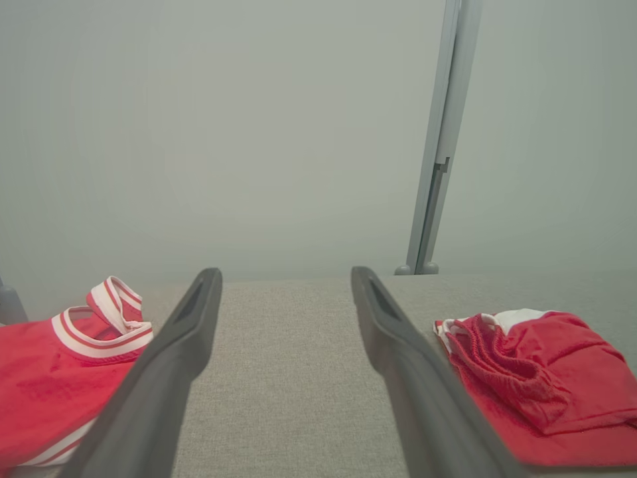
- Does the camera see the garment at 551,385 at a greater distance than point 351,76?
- No
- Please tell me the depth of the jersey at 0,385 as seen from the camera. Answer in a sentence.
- The picture puts the jersey at 0,385 at a depth of 224 millimeters.
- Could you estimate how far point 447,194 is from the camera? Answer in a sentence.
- In this image, the depth of point 447,194 is roughly 794 millimeters.
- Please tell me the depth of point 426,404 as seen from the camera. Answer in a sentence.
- From where the picture was taken, point 426,404 is about 62 millimeters away.
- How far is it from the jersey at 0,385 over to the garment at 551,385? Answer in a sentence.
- Measured point to point, the jersey at 0,385 and the garment at 551,385 are 427 millimeters apart.
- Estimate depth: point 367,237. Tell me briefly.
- Point 367,237 has a depth from the camera of 796 millimeters.
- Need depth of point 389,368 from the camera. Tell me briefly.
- In camera coordinates, point 389,368 has a depth of 75 millimeters.
